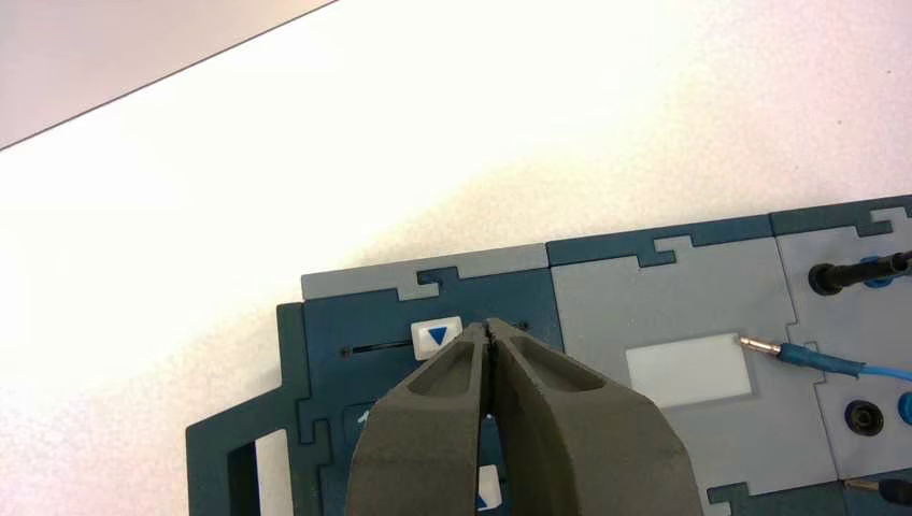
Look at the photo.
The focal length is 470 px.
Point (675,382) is 3 inches above the table.
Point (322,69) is 0 inches above the table.
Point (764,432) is 3 inches above the table.
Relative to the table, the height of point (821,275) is 4 inches.
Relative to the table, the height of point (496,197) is 0 inches.
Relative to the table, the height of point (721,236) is 3 inches.
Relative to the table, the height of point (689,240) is 3 inches.
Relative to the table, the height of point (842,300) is 3 inches.
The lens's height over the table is 11 inches.
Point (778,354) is 4 inches above the table.
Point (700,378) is 3 inches above the table.
